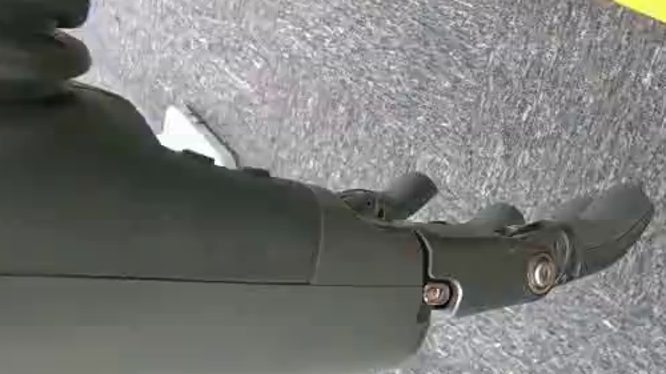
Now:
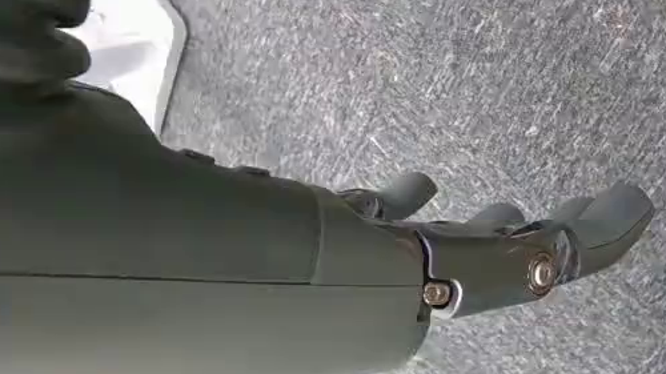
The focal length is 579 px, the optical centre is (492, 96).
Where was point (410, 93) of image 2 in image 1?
[465, 192]
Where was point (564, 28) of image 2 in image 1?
[615, 99]
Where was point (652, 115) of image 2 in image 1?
out of view
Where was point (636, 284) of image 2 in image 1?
out of view
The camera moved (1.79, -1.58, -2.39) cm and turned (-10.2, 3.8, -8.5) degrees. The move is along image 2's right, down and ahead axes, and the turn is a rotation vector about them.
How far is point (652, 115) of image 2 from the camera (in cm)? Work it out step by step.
Match in image 1: out of view, so can't triangulate
Depth ~ 63.3 cm
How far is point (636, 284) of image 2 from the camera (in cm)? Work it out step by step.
Match in image 1: out of view, so can't triangulate
Depth ~ 67.1 cm
